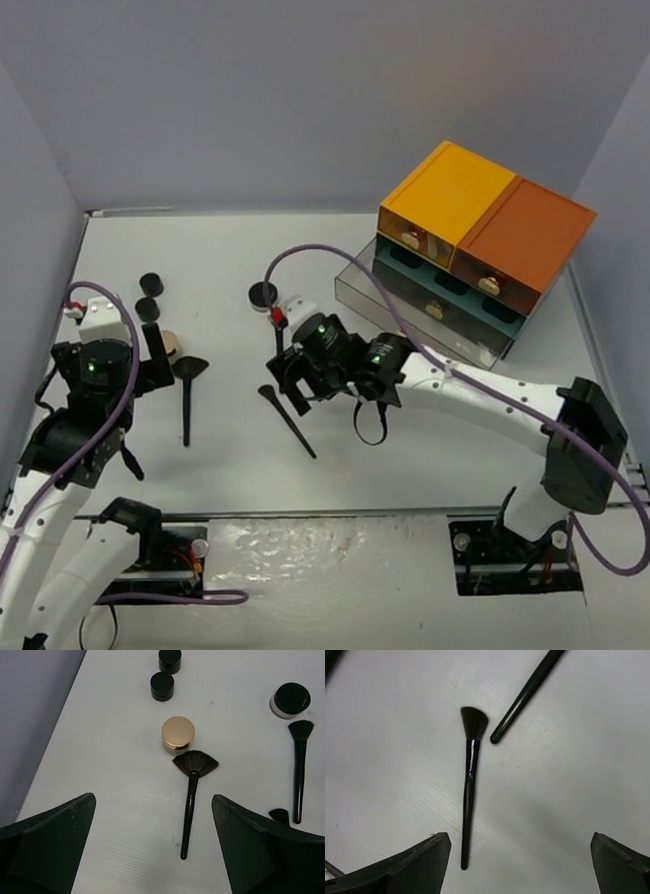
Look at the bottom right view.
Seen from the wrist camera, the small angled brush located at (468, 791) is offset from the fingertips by 5.3 cm to the left.
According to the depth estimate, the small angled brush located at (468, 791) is 26.6 cm from the camera.
